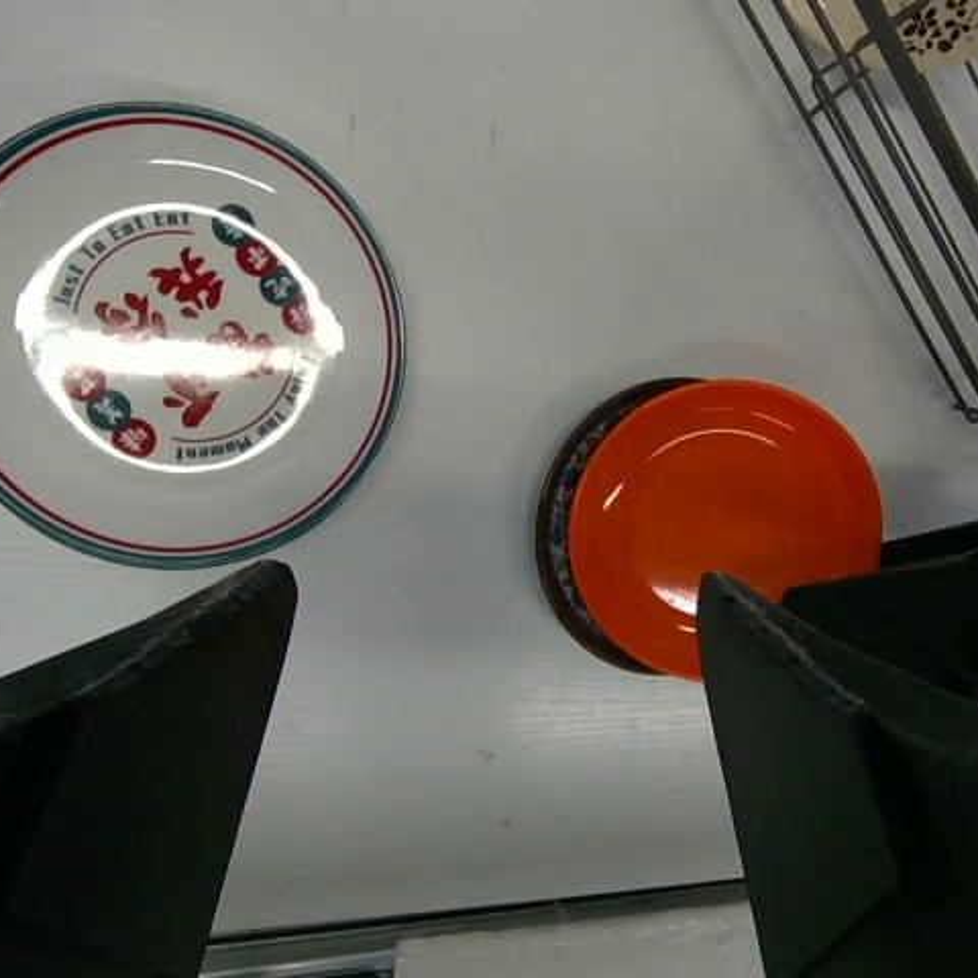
[request] Give the depth of the dark patterned plate at <555, 536> relative to the camera. Answer in centimeters.
[reply] 38.4
[request] Is the dark patterned plate at <555, 536> leftward or rightward of the gripper?
[reply] right
